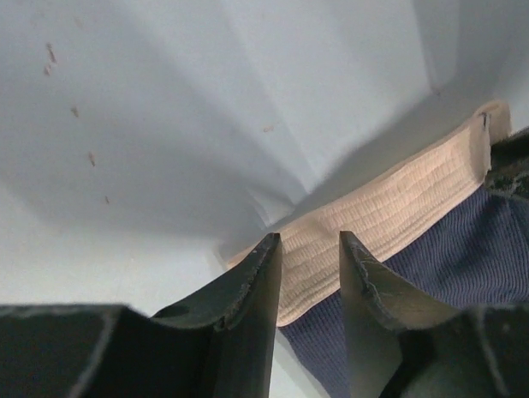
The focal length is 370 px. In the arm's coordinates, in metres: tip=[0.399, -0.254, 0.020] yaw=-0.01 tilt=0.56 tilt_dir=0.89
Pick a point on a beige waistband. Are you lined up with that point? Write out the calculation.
Beige waistband: pixel (388, 211)
Spot straight below the gripper: (301, 230)
Offset right in the image: about 0.039 m
Offset up in the image: about 0.004 m
Image right, in the arm's axes = (cos(yaw), sin(yaw)) = (cos(-0.01), sin(-0.01)) = (1.000, -0.010)
Image up, in the arm's axes = (-sin(yaw), cos(yaw)) = (0.010, 1.000)
Move = offset right * image right + offset up * image up = 0.039 * (1.000, -0.010) + 0.004 * (0.010, 1.000) = (0.039, 0.004) m
Goal = tip + move = (0.399, -0.254) + (0.039, 0.004) = (0.438, -0.250) m
Distance to move = sqrt(0.039^2 + 0.004^2) = 0.039 m
Lined up (within 0.02 m)? 0.039 >= 0.02, so no
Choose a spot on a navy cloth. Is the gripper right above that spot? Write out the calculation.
Navy cloth: pixel (481, 260)
Spot straight below the gripper: (301, 230)
Offset right in the image: about 0.098 m
Offset up in the image: about -0.036 m
Image right, in the arm's axes = (cos(yaw), sin(yaw)) = (cos(-0.01), sin(-0.01)) = (1.000, -0.010)
Image up, in the arm's axes = (-sin(yaw), cos(yaw)) = (0.010, 1.000)
Move = offset right * image right + offset up * image up = 0.098 * (1.000, -0.010) + (-0.036) * (0.010, 1.000) = (0.098, -0.037) m
Goal = tip + move = (0.399, -0.254) + (0.098, -0.037) = (0.497, -0.291) m
Distance to move = sqrt(0.098^2 + (-0.037)^2) = 0.105 m
Lined up (within 0.02 m)? 0.105 >= 0.02, so no
